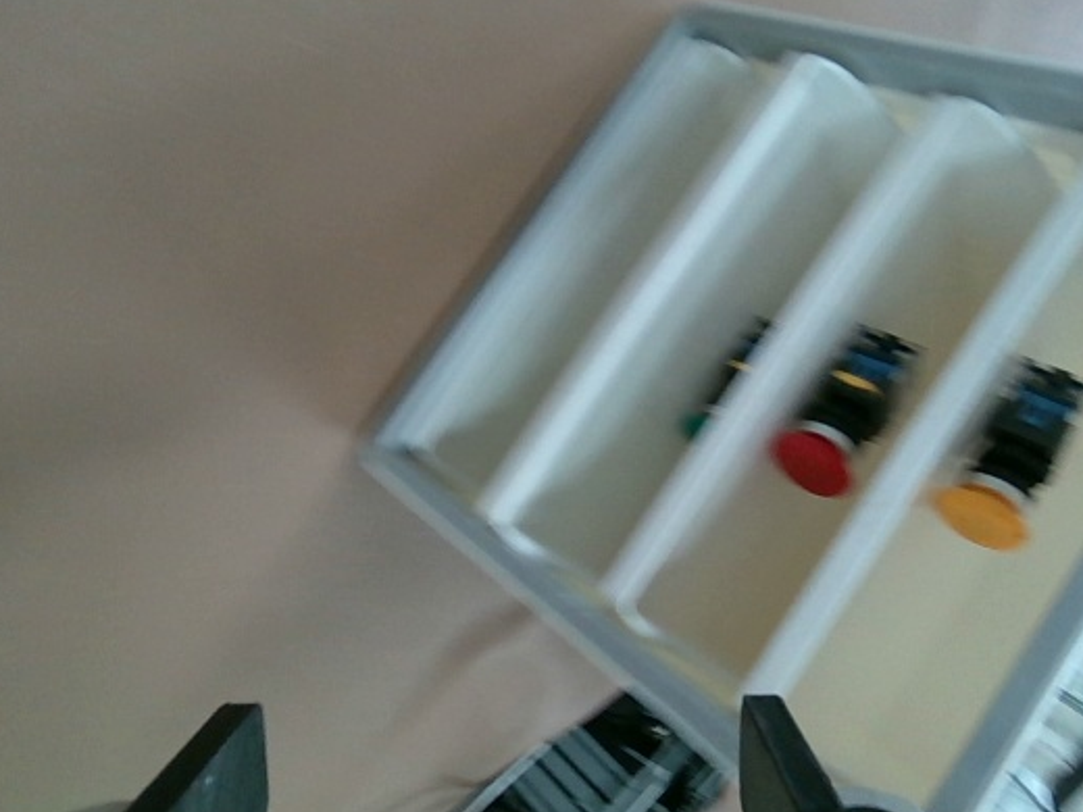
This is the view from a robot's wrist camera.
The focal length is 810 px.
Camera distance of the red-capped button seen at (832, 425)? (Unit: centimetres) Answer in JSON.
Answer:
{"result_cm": 34.6}
